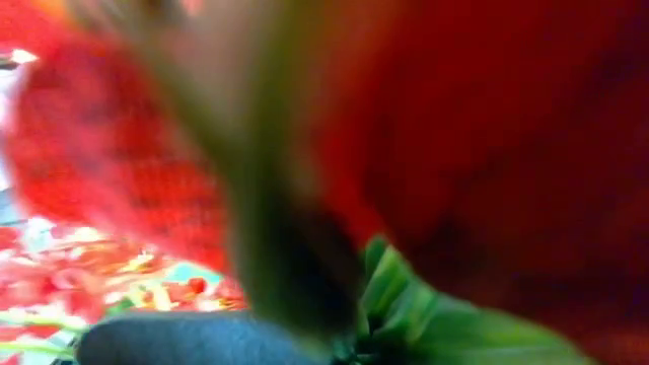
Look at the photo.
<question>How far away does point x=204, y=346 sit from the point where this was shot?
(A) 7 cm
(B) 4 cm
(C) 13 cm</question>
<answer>B</answer>
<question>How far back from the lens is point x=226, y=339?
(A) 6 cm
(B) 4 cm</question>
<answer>B</answer>
